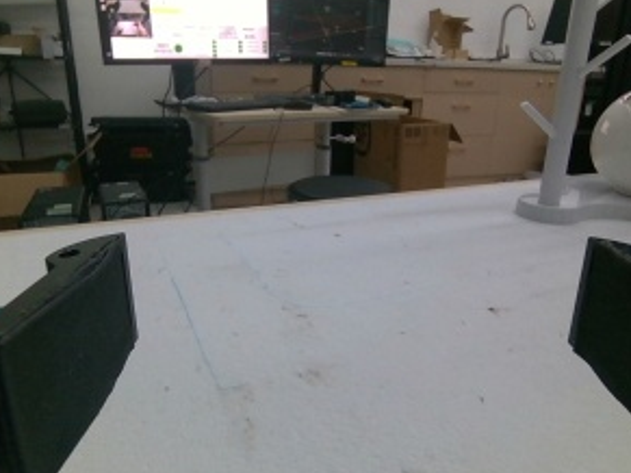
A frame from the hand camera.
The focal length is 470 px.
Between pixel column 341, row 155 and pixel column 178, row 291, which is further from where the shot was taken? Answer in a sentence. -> I'd go with pixel column 341, row 155.
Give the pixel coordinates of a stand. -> column 571, row 90
